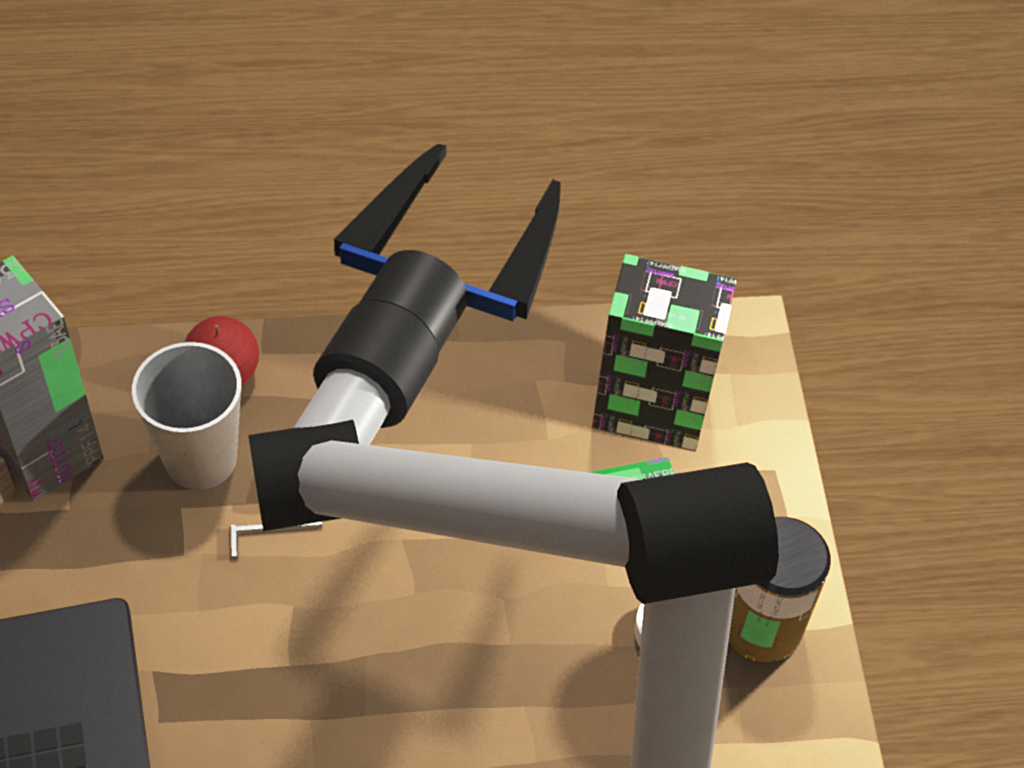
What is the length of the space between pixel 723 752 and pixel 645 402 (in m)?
0.290

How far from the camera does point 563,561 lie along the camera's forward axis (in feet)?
4.657

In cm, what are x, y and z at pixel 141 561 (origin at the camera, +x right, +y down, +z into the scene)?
(-29.5, 14.1, 140.3)

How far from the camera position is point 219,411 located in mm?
1445

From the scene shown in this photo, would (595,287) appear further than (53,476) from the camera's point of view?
Yes

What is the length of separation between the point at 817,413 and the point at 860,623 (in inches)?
13.70

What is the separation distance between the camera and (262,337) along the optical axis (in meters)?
1.530

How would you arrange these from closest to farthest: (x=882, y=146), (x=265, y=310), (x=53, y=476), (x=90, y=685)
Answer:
(x=90, y=685) → (x=53, y=476) → (x=265, y=310) → (x=882, y=146)

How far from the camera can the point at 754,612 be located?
1.314 meters

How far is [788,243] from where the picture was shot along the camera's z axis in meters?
2.821

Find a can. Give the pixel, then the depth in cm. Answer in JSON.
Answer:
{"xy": [783, 600], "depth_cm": 128.5}

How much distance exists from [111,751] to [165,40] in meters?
1.937

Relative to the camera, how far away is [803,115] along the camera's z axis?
117.25 inches

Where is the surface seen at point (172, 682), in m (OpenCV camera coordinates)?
(-0.259, 0.228, 1.346)

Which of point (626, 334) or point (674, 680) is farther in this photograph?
point (626, 334)

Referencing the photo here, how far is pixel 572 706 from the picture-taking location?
53.12 inches

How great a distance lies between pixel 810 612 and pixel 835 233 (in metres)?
1.595

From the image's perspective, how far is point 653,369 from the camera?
140.2 cm

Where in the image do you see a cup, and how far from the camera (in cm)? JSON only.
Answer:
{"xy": [191, 401], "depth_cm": 144.1}
